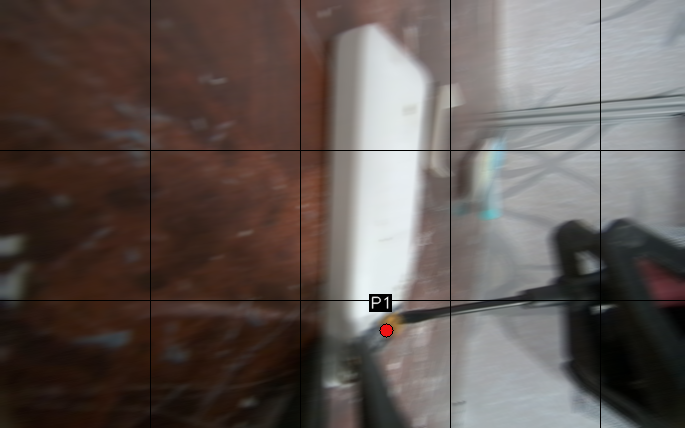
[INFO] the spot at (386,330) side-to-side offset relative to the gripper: Right 0.8 inches.
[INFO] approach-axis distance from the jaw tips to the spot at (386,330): 0.5 inches.
